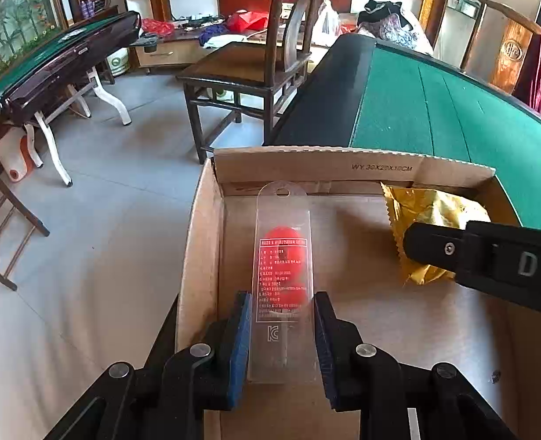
Straight-line distance, the spot at (433,132) to the spot at (105,152)? In cm, please. Answer: ~167.8 cm
What's the distance to the spot at (153,68) from the camera position? In cm, please. Answer: ~200.8 cm
From the spot at (153,68), how far is the spot at (77,320)? In cm, please. Answer: ~212.7 cm
Of the spot at (367,168) and the spot at (172,184), which is a longer way from the camera? Answer: the spot at (172,184)
Distance of the spot at (367,168) relative to the spot at (172,184)? In cm, please. Answer: ~118.6 cm
Compute the depth of the spot at (105,152) in camera coordinates. In cm, please. Answer: ~139.8 cm
